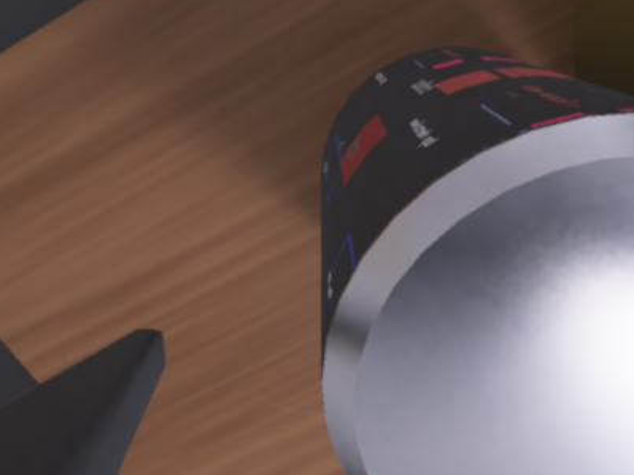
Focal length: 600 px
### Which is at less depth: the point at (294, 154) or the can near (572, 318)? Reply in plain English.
That's the can near (572, 318).

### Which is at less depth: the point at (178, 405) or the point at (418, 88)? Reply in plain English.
That's the point at (418, 88).

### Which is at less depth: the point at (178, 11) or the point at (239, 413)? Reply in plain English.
That's the point at (178, 11).

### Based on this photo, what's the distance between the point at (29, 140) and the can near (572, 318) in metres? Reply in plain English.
Best guess: 0.160 m.

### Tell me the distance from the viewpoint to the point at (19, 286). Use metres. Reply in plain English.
The depth is 0.195 m.

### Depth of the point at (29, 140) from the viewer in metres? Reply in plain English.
The point at (29, 140) sits about 0.177 m away.

